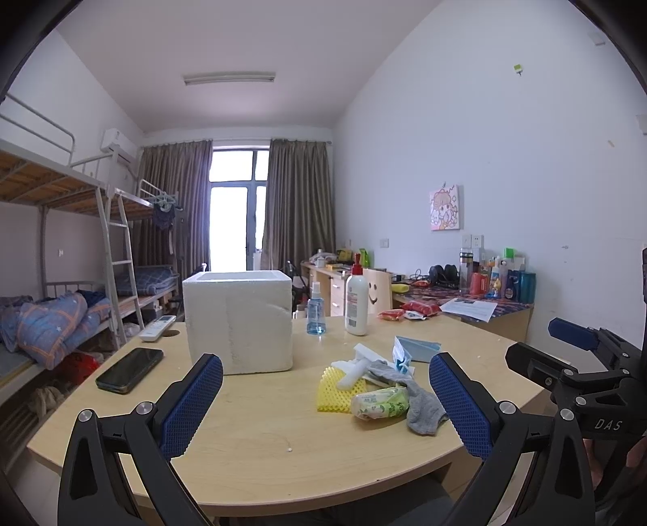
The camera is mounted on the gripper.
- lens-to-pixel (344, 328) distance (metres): 0.66
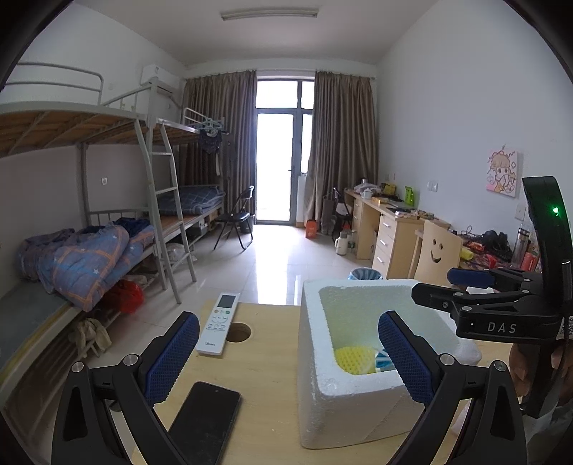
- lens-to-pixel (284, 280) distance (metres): 2.11
